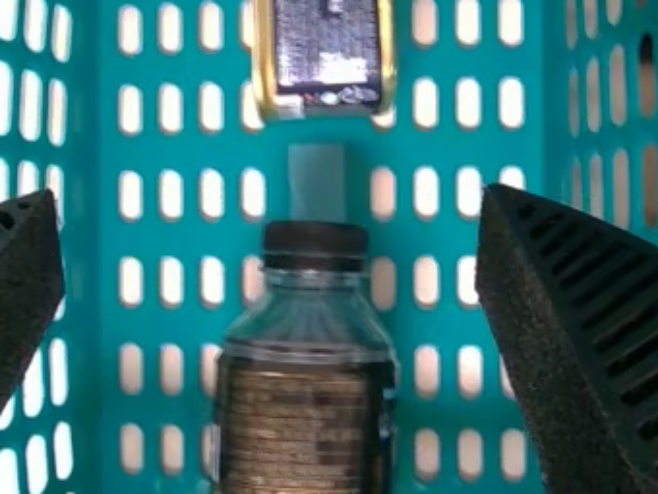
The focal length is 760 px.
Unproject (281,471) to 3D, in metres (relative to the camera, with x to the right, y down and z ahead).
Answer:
(-0.016, 0.075, 0.255)

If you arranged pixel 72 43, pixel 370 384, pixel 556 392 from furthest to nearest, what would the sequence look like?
pixel 72 43, pixel 370 384, pixel 556 392

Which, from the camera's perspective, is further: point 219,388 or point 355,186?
point 355,186

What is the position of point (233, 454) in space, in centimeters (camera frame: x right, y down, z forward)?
(-3.3, 7.1, 26.1)

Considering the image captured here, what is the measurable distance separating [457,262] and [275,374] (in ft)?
0.338

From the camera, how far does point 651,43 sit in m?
0.233

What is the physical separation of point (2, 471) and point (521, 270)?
0.223 m

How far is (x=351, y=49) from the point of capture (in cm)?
26.5

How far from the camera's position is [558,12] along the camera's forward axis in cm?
29.6

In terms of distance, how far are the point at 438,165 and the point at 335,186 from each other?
0.044 meters

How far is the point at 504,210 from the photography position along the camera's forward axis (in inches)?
4.81

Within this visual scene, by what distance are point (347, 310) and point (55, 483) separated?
0.453 ft

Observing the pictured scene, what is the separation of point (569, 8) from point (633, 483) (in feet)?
0.806

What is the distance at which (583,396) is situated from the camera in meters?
0.091

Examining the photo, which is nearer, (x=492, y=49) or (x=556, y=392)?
(x=556, y=392)

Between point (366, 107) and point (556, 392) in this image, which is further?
point (366, 107)

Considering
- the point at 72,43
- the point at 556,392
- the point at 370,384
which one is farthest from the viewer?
the point at 72,43

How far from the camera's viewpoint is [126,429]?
33.3 centimetres

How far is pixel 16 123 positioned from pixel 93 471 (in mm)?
153

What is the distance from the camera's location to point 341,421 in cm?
25.5

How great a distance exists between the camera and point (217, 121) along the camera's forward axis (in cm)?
32.3

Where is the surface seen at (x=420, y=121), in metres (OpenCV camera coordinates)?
(0.039, -0.053, 0.317)

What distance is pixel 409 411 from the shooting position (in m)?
0.324
